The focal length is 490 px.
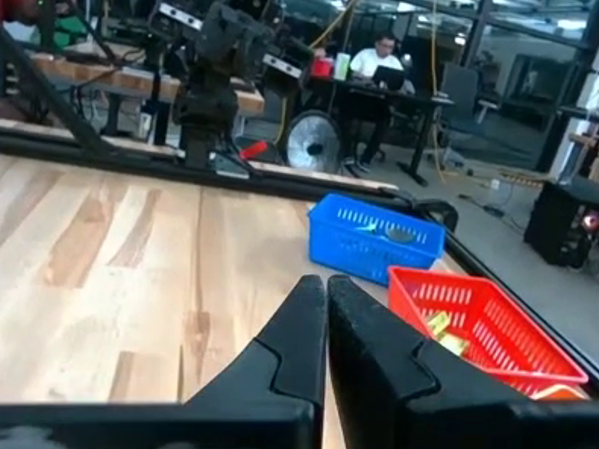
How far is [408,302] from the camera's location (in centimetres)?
42.6

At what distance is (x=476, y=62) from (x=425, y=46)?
591 millimetres

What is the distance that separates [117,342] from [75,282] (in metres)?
0.092

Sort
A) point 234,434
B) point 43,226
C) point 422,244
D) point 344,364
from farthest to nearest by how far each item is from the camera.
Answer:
point 422,244 → point 43,226 → point 344,364 → point 234,434

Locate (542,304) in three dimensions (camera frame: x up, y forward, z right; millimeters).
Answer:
(-430, 2686, 1308)

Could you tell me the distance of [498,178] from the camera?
4.734m

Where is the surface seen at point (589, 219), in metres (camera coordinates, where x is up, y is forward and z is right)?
(0.035, 3.271, 1.903)

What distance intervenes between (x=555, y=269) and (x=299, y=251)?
3.126 metres

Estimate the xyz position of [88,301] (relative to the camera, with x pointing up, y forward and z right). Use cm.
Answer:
(-6.4, 41.1, -17.7)

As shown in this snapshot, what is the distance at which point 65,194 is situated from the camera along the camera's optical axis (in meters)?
0.597

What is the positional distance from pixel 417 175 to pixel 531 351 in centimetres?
430.2

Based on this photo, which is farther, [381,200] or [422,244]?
[381,200]

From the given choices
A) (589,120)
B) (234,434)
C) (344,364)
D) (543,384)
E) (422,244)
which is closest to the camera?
(234,434)

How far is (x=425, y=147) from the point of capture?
4658 millimetres

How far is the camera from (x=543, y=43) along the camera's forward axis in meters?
4.303

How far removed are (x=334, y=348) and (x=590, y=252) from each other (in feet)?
12.891

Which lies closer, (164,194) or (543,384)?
(543,384)

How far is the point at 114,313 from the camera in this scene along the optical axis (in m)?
0.404

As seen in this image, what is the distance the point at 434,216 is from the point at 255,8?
0.444 metres

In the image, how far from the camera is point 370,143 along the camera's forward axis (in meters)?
3.909

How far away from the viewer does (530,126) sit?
4.531 metres

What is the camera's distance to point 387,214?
0.637 meters

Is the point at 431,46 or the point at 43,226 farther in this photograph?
the point at 431,46
